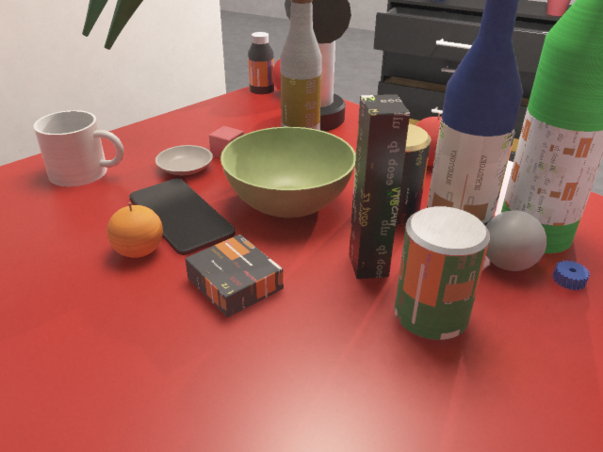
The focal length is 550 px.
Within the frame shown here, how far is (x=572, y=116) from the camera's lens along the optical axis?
54.9 centimetres

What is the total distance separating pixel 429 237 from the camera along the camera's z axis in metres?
0.479

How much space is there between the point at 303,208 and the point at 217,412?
0.271 meters

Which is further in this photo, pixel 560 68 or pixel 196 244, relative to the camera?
pixel 196 244

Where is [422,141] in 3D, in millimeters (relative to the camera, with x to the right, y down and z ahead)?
(139, -97, 634)

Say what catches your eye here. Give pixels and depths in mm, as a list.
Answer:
- bowl (288, 169): 769 mm
- bottle (260, 64): 1009 mm
- gear (571, 275): 588 mm

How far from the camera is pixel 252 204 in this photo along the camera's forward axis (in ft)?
2.189

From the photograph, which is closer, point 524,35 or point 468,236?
point 468,236

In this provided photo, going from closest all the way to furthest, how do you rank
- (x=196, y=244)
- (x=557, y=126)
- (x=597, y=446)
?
1. (x=597, y=446)
2. (x=557, y=126)
3. (x=196, y=244)

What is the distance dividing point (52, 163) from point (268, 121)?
35.3 cm

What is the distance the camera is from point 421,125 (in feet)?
2.576

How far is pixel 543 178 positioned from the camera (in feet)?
1.954

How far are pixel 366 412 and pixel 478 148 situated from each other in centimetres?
28.6

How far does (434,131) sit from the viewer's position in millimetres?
770

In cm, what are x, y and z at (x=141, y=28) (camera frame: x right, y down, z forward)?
(-31.5, -39.0, 109.3)

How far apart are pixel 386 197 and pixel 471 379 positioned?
187 mm

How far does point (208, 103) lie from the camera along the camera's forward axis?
1.005m

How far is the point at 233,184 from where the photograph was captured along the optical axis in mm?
659
